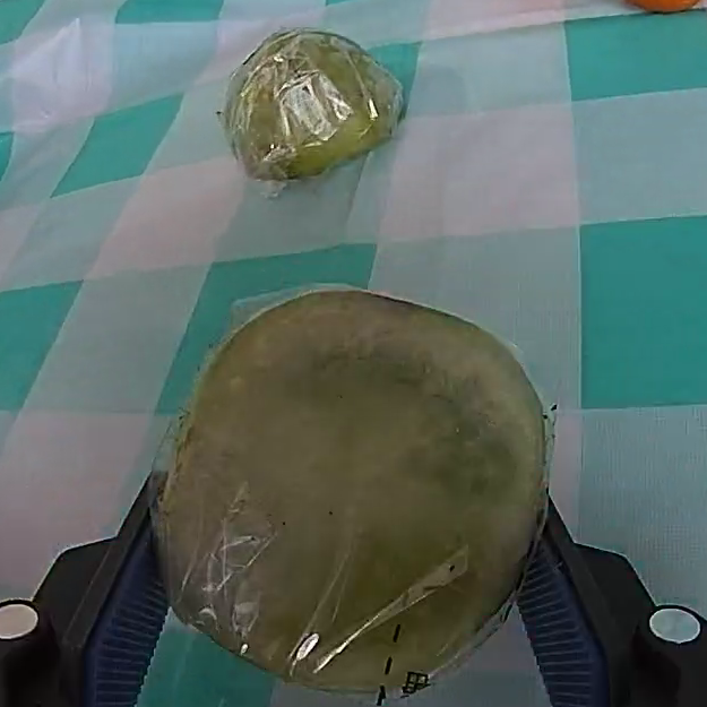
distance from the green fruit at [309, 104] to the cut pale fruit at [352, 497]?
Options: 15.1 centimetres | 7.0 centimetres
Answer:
15.1 centimetres
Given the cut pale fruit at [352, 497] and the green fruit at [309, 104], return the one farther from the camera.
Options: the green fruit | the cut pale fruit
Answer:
the green fruit
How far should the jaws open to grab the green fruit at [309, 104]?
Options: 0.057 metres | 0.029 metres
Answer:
0.057 metres
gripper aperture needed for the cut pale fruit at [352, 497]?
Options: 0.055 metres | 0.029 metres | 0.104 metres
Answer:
0.055 metres
